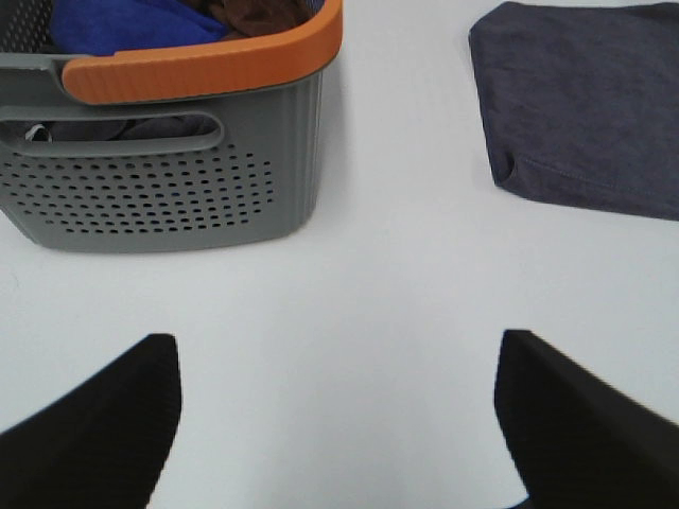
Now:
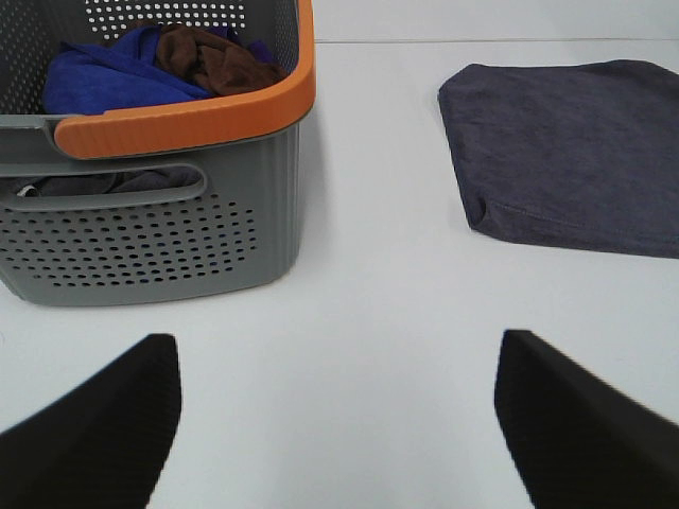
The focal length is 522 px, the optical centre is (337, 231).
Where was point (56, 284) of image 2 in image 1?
[69, 230]
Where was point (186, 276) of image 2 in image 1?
[200, 226]
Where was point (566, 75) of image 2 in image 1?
[607, 19]
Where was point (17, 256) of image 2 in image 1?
[28, 200]
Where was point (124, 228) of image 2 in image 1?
[137, 177]
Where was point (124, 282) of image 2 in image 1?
[138, 231]
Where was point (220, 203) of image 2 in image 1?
[237, 153]
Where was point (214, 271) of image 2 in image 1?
[230, 223]
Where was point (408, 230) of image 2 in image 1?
[430, 184]
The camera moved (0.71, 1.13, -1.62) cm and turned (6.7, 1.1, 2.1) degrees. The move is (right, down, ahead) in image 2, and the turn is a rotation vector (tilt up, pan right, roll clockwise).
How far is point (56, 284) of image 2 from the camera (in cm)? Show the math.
In image 1: (69, 230)
Lens distortion: small
With the camera's turn undone = (69, 230) rotated by (-6.7, -1.1, -2.1) degrees = (55, 302)
Shift in y = 302 − 284 = 18 px
Pixels from centre = 302 − 231 = 71 px
Depth = (focal length × move down − pixels from centre × move ahead) ÷ shift = (522 × 1.13 − 71 × (-1.62)) ÷ 18 = (589.86 − (-115.02)) ÷ 18 = 704.88 ÷ 18 = 39.2 cm
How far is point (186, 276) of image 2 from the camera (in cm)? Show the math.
In image 1: (200, 226)
Lens distortion: small
With the camera's turn undone = (200, 226) rotated by (-6.7, -1.1, -2.1) degrees = (189, 293)
Shift in y = 293 − 276 = 17 px
Pixels from centre = 293 − 231 = 62 px
Depth = (focal length × move down − pixels from centre × move ahead) ÷ shift = (522 × 1.13 − 62 × (-1.62)) ÷ 17 = (589.86 − (-100.44)) ÷ 17 = 690.3 ÷ 17 = 40.6 cm
